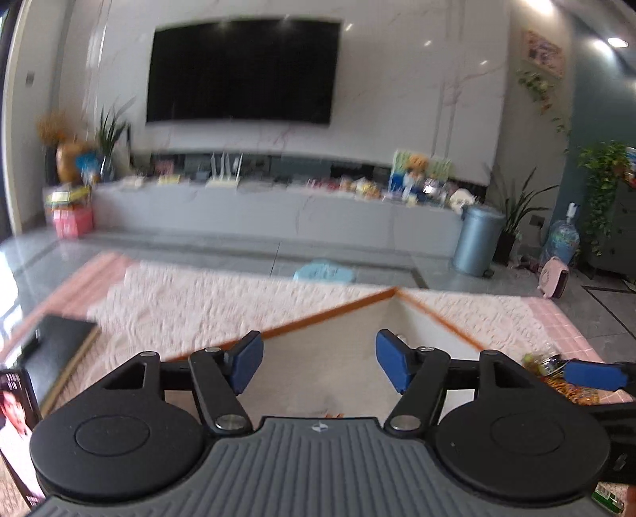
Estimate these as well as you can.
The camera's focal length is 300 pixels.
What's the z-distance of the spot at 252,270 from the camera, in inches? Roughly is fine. The camera is 55 in from the spot at 252,270.
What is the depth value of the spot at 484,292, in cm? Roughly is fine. Its depth is about 144 cm.
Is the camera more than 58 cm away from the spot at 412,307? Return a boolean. false
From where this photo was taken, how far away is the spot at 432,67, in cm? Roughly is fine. Somewhere near 146 cm.
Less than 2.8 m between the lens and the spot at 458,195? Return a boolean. true
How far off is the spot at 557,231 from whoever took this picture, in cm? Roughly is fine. 178 cm or so.
